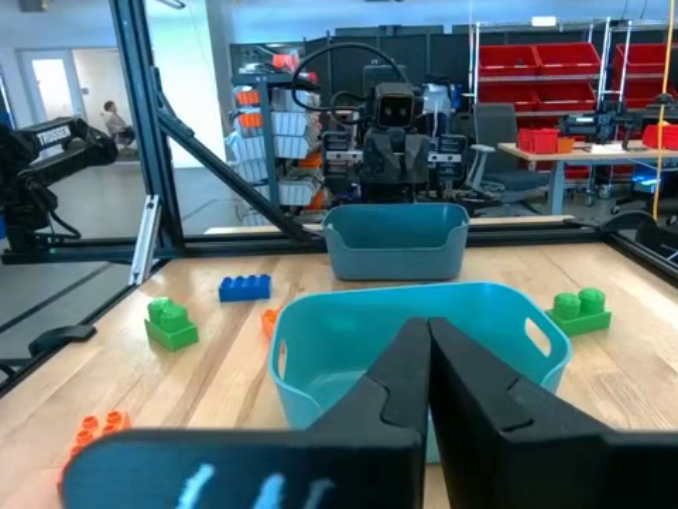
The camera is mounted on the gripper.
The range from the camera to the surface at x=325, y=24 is 4365 mm.
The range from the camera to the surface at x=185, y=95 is 4590 mm.
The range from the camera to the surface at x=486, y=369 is 74 mm.
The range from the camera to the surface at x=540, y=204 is 4077 mm.
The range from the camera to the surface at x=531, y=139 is 2603 mm.
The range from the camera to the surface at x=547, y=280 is 590 mm.
